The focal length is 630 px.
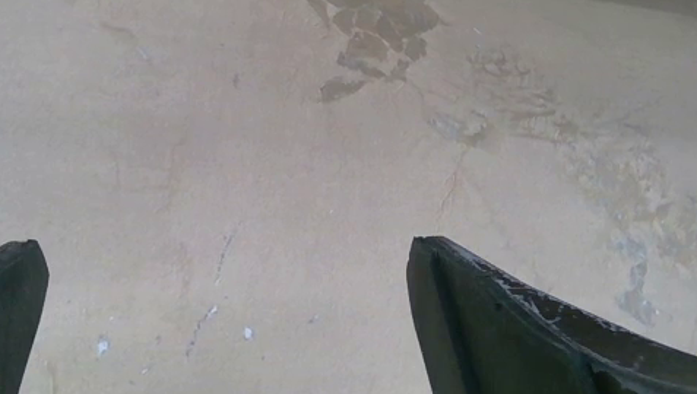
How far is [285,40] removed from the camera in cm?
36.6

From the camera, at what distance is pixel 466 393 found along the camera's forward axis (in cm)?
11.9

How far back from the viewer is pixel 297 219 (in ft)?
1.123

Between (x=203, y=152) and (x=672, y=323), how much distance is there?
33.5cm

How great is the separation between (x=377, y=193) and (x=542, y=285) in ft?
0.405

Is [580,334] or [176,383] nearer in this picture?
[580,334]

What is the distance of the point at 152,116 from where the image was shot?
316mm

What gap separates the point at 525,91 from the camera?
449 mm

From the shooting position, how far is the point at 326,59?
0.377 m

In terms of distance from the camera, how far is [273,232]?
334 mm

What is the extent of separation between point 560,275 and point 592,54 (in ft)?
0.586

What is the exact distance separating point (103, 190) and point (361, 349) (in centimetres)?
15.8

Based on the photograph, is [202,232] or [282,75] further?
[282,75]

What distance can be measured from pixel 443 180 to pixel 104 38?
21.5cm

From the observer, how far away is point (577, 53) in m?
0.485

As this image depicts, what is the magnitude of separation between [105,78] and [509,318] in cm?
26.9

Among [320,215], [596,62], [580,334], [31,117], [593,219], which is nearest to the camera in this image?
[580,334]

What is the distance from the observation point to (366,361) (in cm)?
34.2

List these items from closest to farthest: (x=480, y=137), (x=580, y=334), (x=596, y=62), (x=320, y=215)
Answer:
(x=580, y=334) → (x=320, y=215) → (x=480, y=137) → (x=596, y=62)

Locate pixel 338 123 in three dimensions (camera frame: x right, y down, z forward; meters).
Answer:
(-0.007, -0.044, 0.370)

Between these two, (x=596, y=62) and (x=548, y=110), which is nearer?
(x=548, y=110)

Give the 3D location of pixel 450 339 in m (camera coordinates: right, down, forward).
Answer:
(0.019, 0.027, 0.126)

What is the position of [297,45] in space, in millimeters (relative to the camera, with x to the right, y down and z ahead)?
(-31, -90, 369)
